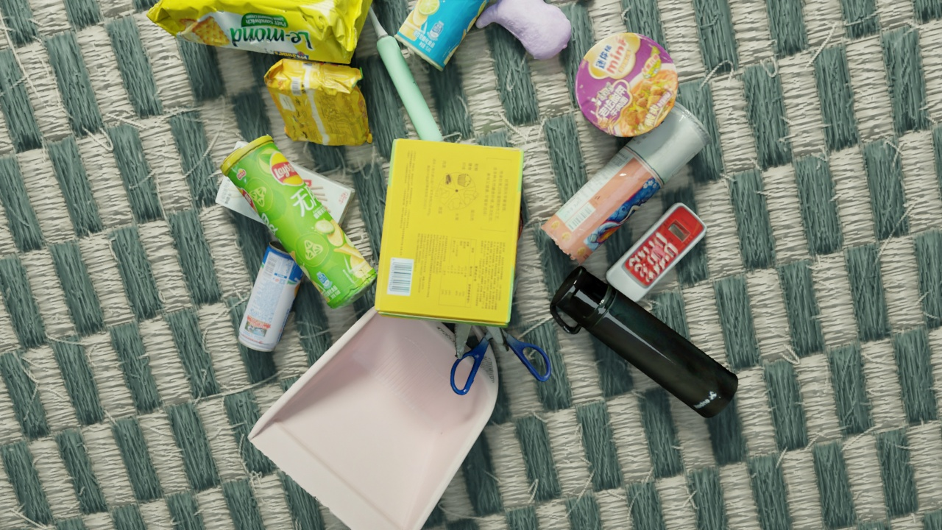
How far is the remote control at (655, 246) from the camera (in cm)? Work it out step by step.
Opposite edges: (695, 213), (618, 291)
Real size parallel to the image plane ≈ 13.7 cm
Size in the image = sqrt((695 - 618)^2 + (291 - 213)^2) = 110 px
Focal length ≈ 680 px
Depth = focal length * real size / size in the image = 680 * 13.7 / 110 = 84.7 cm
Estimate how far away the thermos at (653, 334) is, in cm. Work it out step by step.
Opposite edges: (559, 287), (730, 401)
Real size parallel to the image plane ≈ 26.1 cm
Size in the image = sqrt((730 - 559)^2 + (401 - 287)^2) = 206 px
Depth = focal length * real size / size in the image = 680 * 26.1 / 206 = 86.2 cm
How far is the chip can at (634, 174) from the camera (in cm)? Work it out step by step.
Opposite edges: (558, 247), (696, 116)
Real size parallel to the image plane ≈ 22.9 cm
Size in the image = sqrt((696 - 558)^2 + (247 - 116)^2) = 190 px
Depth = focal length * real size / size in the image = 680 * 22.9 / 190 = 82.0 cm
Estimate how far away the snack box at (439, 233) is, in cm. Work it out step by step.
Opposite edges: (458, 144), (442, 321)
Real size parallel to the image plane ≈ 21.2 cm
Size in the image = sqrt((458 - 442)^2 + (321 - 144)^2) = 178 px
Depth = focal length * real size / size in the image = 680 * 21.2 / 178 = 81.0 cm
